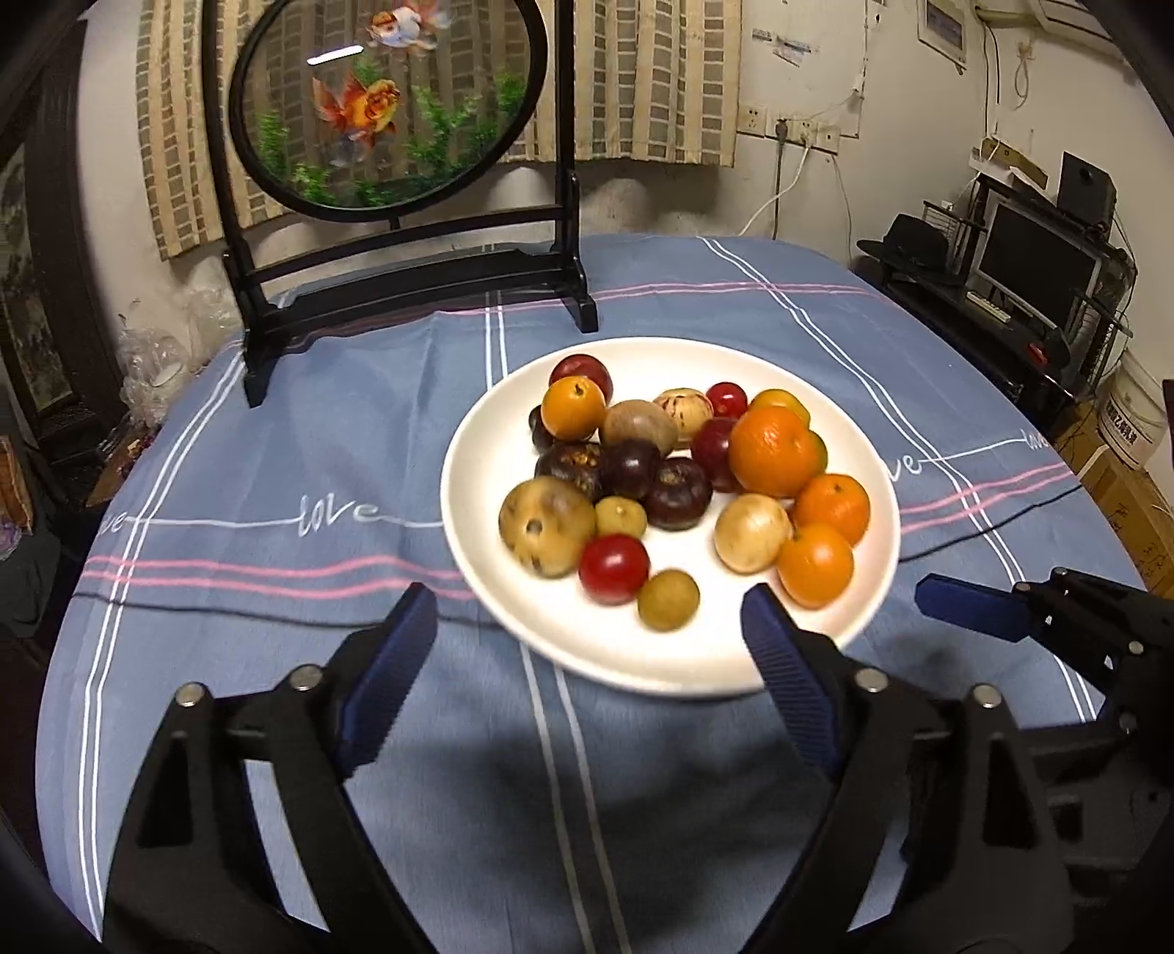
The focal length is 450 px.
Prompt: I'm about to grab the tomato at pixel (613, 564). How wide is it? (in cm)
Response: ~3.1 cm.

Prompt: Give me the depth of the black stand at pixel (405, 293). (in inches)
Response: ~15.8 in.

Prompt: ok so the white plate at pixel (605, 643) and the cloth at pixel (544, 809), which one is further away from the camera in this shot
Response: The white plate.

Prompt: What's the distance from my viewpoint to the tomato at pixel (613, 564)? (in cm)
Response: ~19.2 cm.

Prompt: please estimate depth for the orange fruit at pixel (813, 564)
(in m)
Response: ~0.181 m.

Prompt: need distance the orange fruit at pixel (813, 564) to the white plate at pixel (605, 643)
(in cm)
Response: ~9.9 cm.

